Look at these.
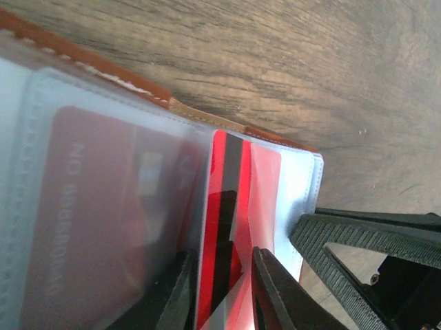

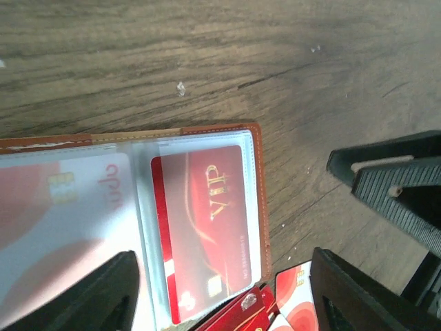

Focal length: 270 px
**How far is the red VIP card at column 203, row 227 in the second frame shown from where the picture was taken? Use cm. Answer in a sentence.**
That's 14.1 centimeters.

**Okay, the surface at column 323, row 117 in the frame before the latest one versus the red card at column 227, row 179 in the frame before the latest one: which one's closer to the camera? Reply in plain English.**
The red card at column 227, row 179 in the frame before the latest one, I think.

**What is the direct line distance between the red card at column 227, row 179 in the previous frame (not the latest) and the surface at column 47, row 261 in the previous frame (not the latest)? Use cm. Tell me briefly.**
Straight line: 5.3 centimeters.

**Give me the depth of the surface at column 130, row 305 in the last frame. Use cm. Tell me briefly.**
8.9 centimeters or so.

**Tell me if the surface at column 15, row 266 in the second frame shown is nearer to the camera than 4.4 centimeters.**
no

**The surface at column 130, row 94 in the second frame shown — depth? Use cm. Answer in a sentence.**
I'd estimate 12.6 centimeters.

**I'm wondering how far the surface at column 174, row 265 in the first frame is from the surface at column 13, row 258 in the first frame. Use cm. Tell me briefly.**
roughly 3.9 centimeters

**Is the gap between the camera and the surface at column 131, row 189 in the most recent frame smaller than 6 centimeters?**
no

